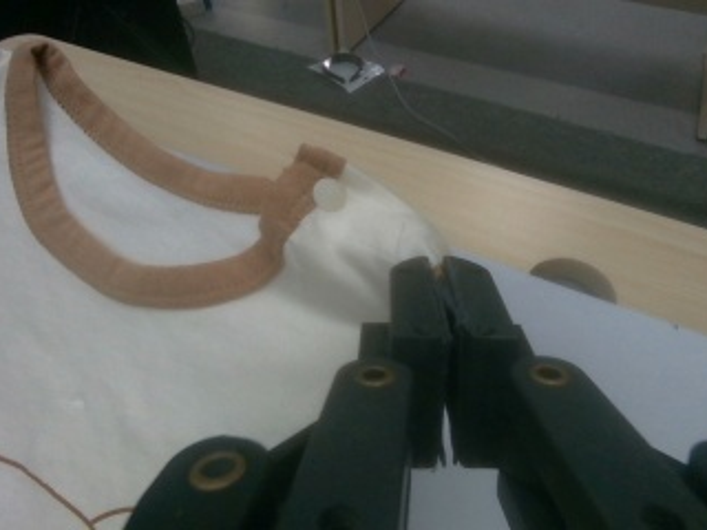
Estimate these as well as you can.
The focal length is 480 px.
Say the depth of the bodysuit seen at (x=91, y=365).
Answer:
Roughly 6.0 in
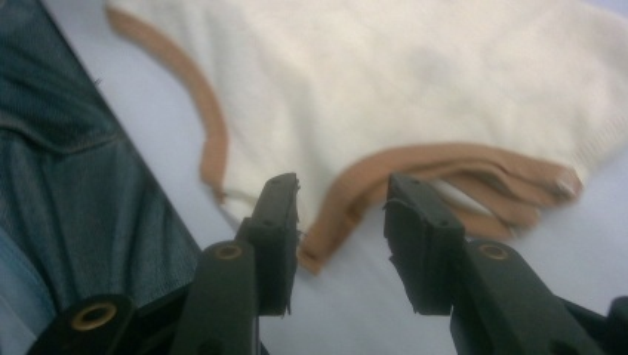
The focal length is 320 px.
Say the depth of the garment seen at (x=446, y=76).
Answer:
Roughly 6.7 in
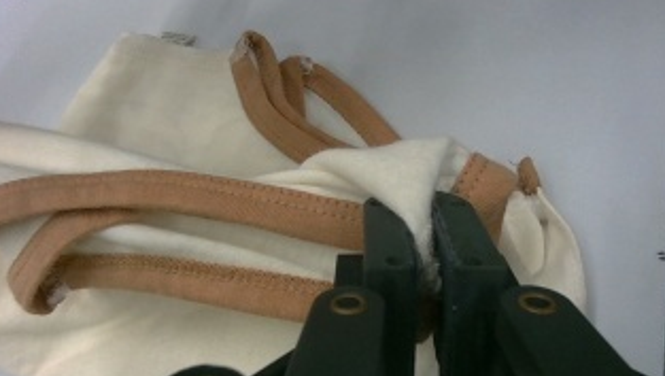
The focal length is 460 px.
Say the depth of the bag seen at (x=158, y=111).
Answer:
Roughly 8.5 in
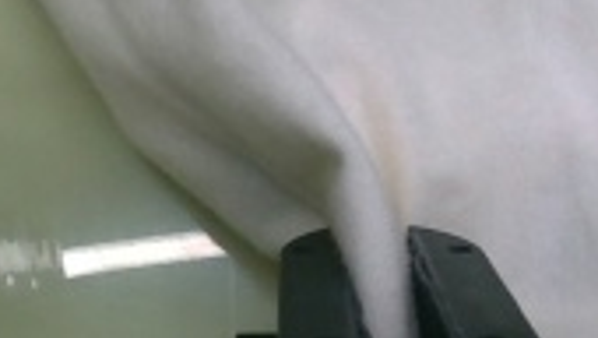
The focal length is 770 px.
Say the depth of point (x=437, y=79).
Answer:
Roughly 5.0 in
